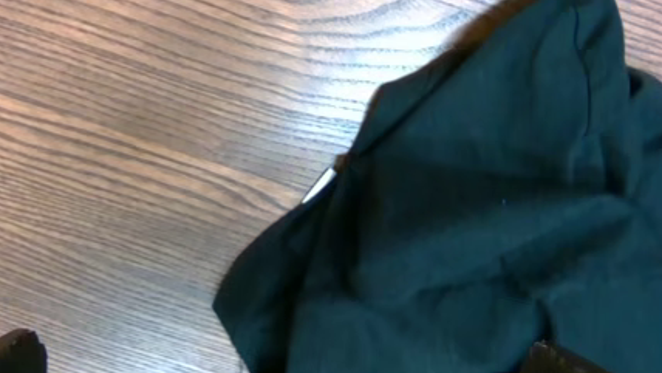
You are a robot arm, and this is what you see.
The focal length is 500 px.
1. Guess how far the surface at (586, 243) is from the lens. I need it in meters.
0.293
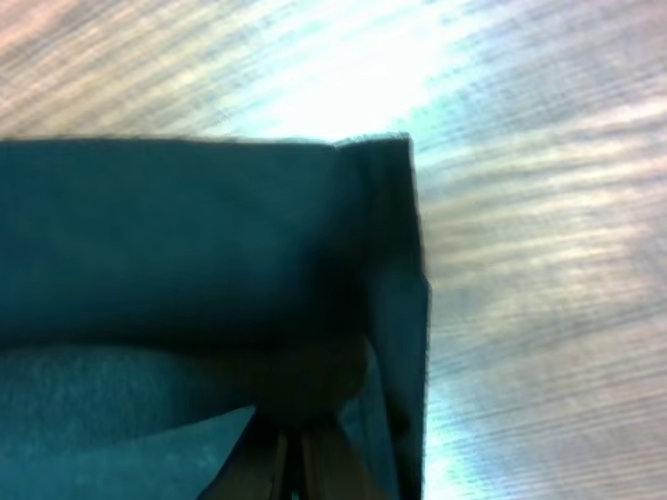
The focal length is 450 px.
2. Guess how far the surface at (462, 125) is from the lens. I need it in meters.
0.172
